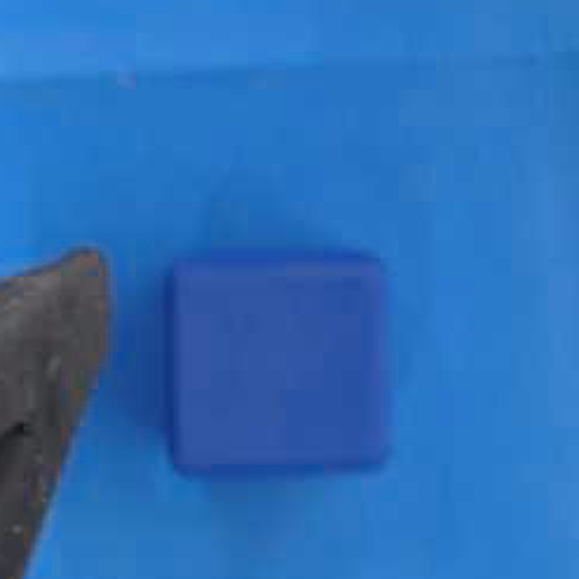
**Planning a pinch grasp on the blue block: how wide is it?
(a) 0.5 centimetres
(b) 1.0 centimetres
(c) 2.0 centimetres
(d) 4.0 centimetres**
(d)

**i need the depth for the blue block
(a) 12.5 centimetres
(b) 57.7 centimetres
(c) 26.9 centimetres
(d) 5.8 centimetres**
(c)

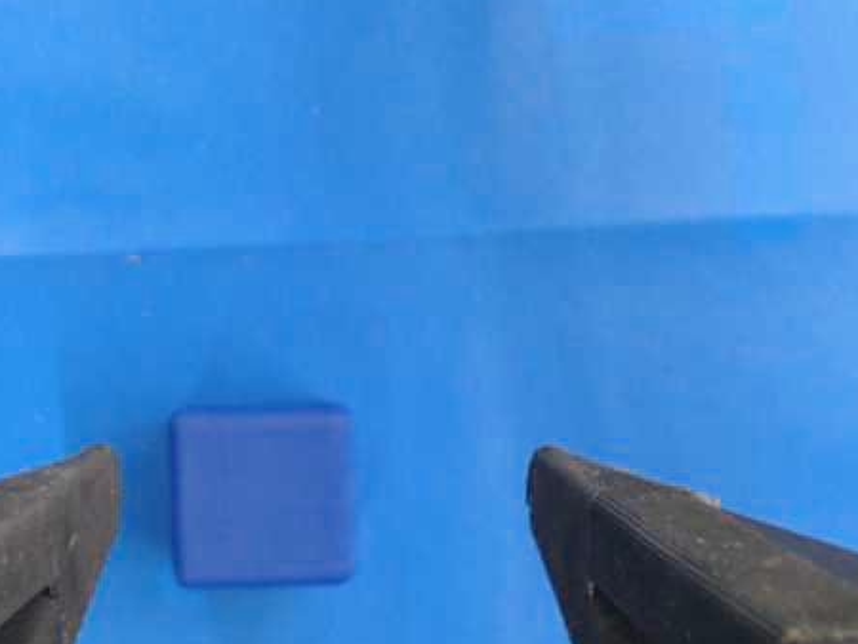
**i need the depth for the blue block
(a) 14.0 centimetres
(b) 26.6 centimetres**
(b)

